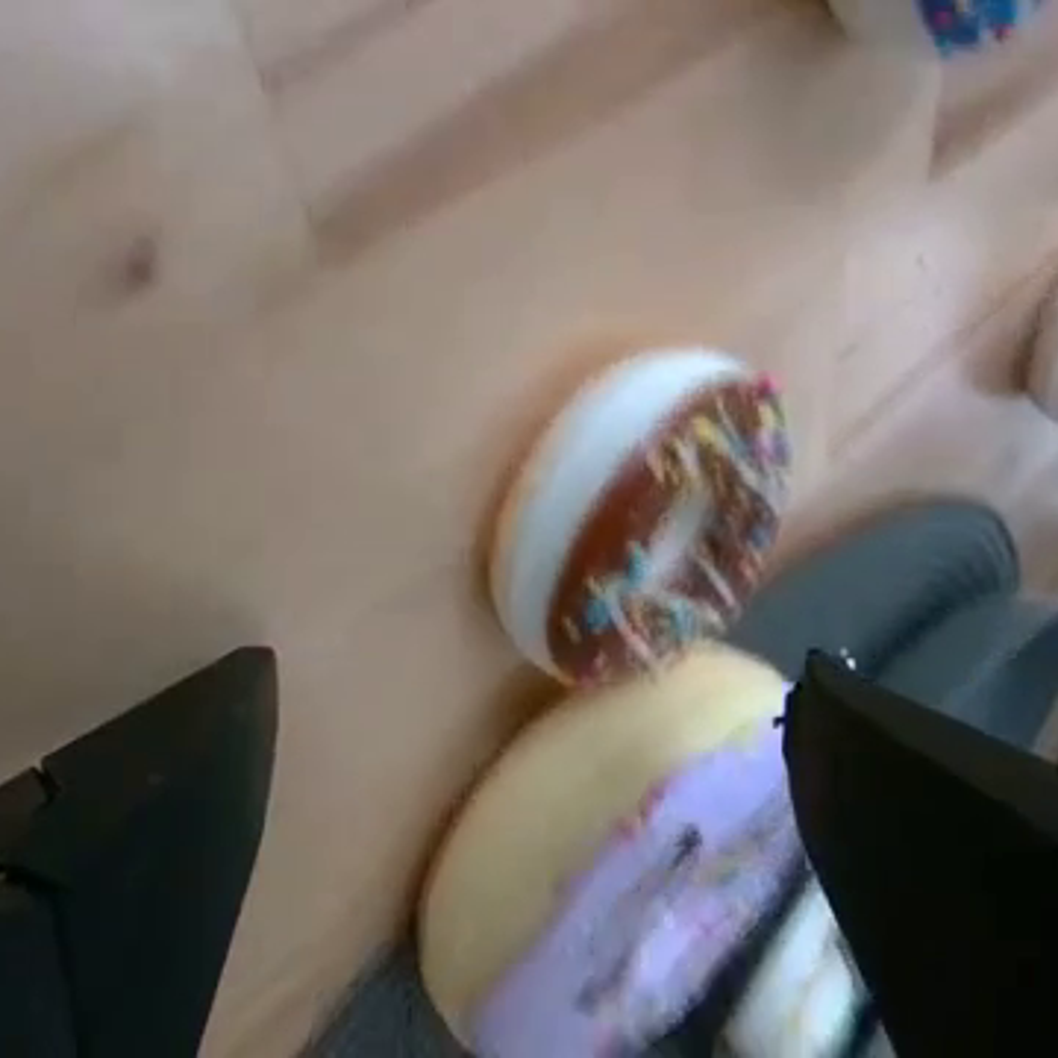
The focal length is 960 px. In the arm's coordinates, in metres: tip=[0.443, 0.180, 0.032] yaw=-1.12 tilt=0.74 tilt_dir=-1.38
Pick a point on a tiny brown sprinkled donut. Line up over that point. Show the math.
Tiny brown sprinkled donut: at (645, 515)
Where the gripper would land: (426, 622)
Offset right in the picture ≈ 0.019 m
Offset up in the picture ≈ 0.016 m
Picture right, in the arm's axes = (cos(yaw), sin(yaw)) = (cos(-1.12), sin(-1.12)) = (0.436, -0.900)
Picture up, in the arm's axes = (-sin(yaw), cos(yaw)) = (0.900, 0.436)
Move = offset right × picture right + offset up × picture up = 0.019 × (0.436, -0.900) + 0.016 × (0.900, 0.436) = (0.023, -0.010) m
New position = tip + move = (0.443, 0.180) + (0.023, -0.010) = (0.466, 0.170) m
Length of the move = √(0.023² + (-0.010)²) = 0.025 m
Lined up before the move (within 0.02 m)? 0.025 ≥ 0.02, so no
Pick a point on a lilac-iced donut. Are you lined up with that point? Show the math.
Lilac-iced donut: at (630, 880)
Where the gripper would land: (426, 622)
Offset right in the picture ≈ 0.013 m
Offset up in the picture ≈ -0.035 m
Picture right, in the arm's axes = (cos(yaw), sin(yaw)) = (cos(-1.12), sin(-1.12)) = (0.436, -0.900)
Picture up, in the arm's axes = (-sin(yaw), cos(yaw)) = (0.900, 0.436)
Move = offset right × picture right + offset up × picture up = 0.013 × (0.436, -0.900) + (-0.035) × (0.900, 0.436) = (-0.026, -0.027) m
New position = tip + move = (0.443, 0.180) + (-0.026, -0.027) = (0.417, 0.153) m
Length of the move = √((-0.026)² + (-0.027)²) = 0.037 m
Lined up (within 0.02 m)? 0.037 ≥ 0.02, so no
